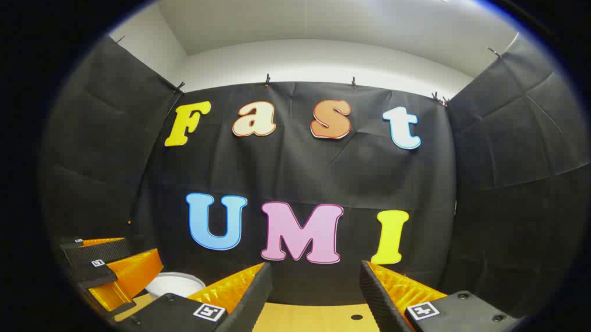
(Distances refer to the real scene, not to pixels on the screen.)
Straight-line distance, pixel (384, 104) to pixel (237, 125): 26.0in.
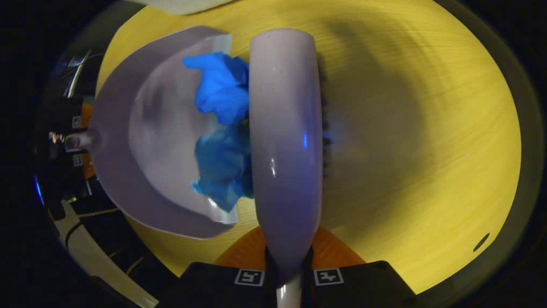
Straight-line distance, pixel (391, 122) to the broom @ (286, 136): 3.4in.
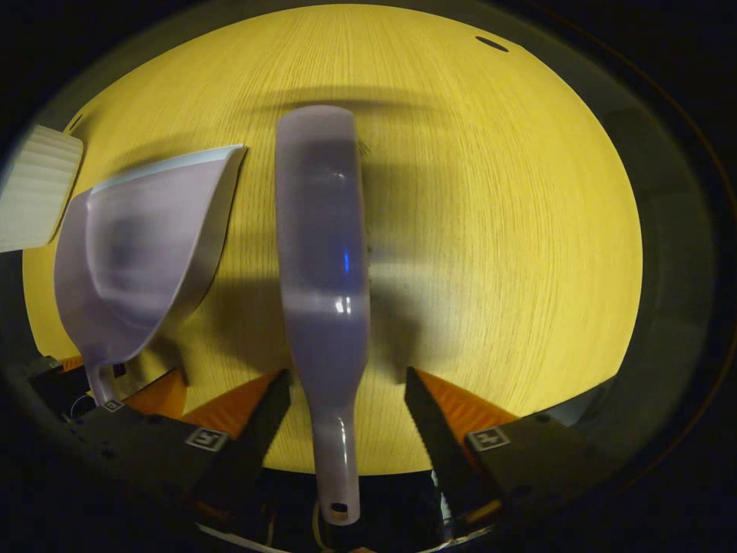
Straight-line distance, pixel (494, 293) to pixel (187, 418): 6.7in.
